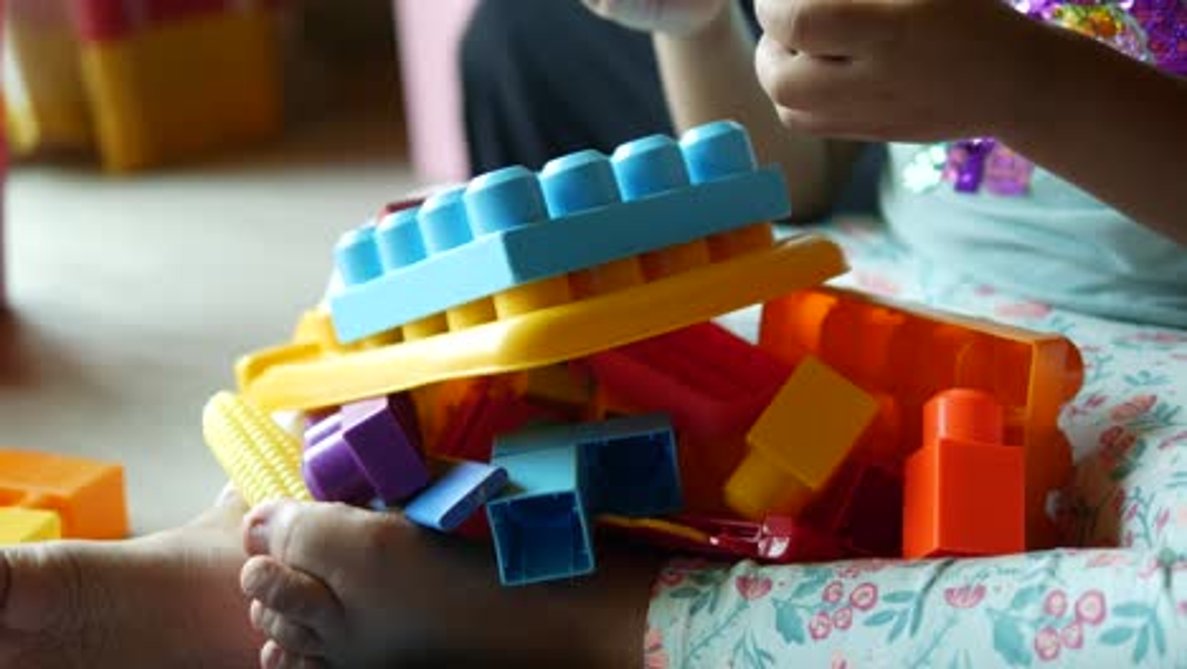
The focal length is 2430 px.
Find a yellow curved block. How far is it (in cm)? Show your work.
Pixel: (536, 333)
Endpoints: (247, 394), (840, 262)
Size in the image = sqrt((840 - 247)**2 + (394 - 262)**2) = 608 px
Real size ~ 17.0 cm
Distance = focal length * real size / size in the image = 2430 * 17.0 / 608 = 67.9 cm
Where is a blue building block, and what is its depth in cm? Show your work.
Pixel: (549, 224)
Endpoints: (330, 300), (772, 168)
Size in the image = sqrt((772 - 330)**2 + (300 - 168)**2) = 461 px
Real size ~ 12.9 cm
Distance = focal length * real size / size in the image = 2430 * 12.9 / 461 = 68.0 cm
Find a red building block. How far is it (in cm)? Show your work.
Pixel: (965, 482)
Endpoints: (962, 556), (967, 391)
Size in the image = sqrt((967 - 962)**2 + (556 - 391)**2) = 165 px
Real size ~ 4.4 cm
Distance = focal length * real size / size in the image = 2430 * 4.4 / 165 = 64.8 cm
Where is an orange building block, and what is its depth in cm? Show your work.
Pixel: (934, 368)
Endpoints: (774, 300), (1069, 447)
Size in the image = sqrt((1069 - 774)**2 + (447 - 300)**2) = 330 px
Real size ~ 9.7 cm
Distance = focal length * real size / size in the image = 2430 * 9.7 / 330 = 71.4 cm
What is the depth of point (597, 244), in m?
0.67
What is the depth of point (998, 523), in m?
0.65
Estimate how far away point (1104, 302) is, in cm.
76.0
